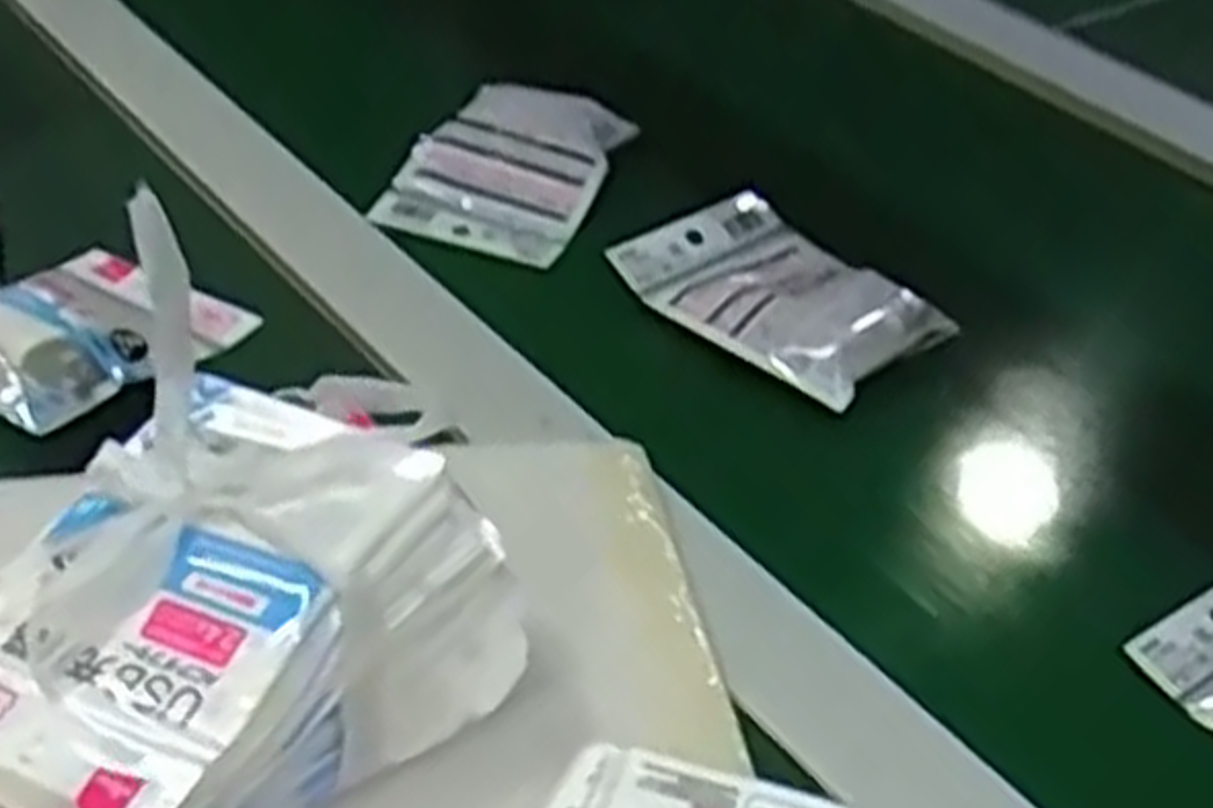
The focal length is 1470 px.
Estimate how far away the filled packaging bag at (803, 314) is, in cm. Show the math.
Opposite edges: (608, 250), (956, 332)
Real span ~ 16.5 cm
Span in the image = sqrt((956 - 608)**2 + (332 - 250)**2) = 358 px
Distance from the camera = focal length * real span / span in the image = 1470 * 16.5 / 358 = 67.8 cm
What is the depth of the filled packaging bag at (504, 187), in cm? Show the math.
Opposite edges: (369, 216), (637, 128)
Real span ~ 14.7 cm
Span in the image = sqrt((637 - 369)**2 + (216 - 128)**2) = 282 px
Distance from the camera = focal length * real span / span in the image = 1470 * 14.7 / 282 = 76.6 cm
